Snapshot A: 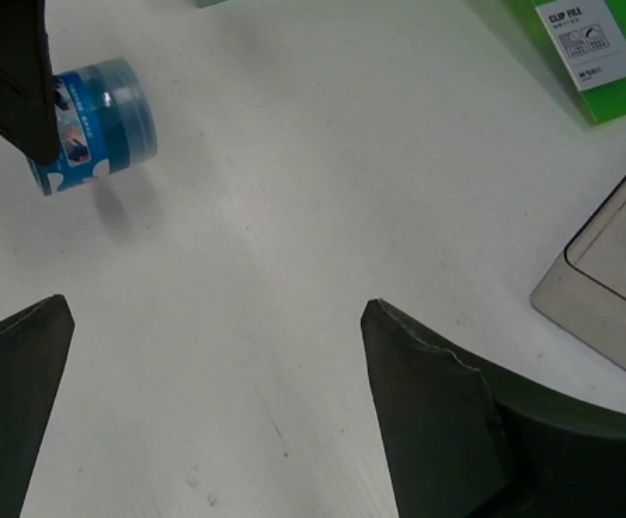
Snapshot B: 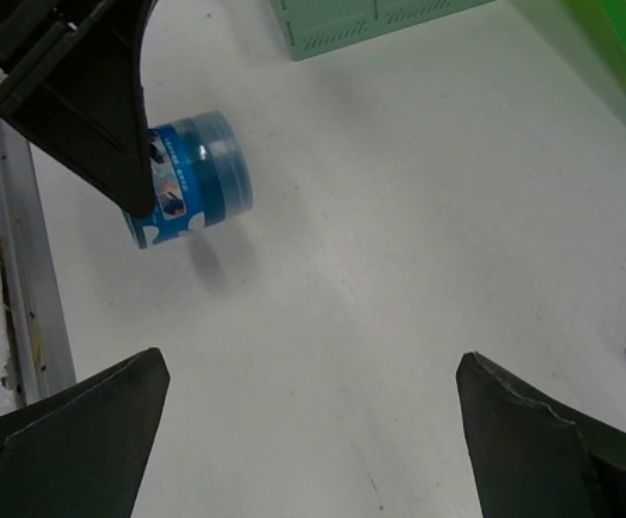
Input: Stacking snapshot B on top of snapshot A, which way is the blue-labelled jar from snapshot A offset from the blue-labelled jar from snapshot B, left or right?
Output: left
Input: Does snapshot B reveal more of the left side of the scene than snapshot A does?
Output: yes
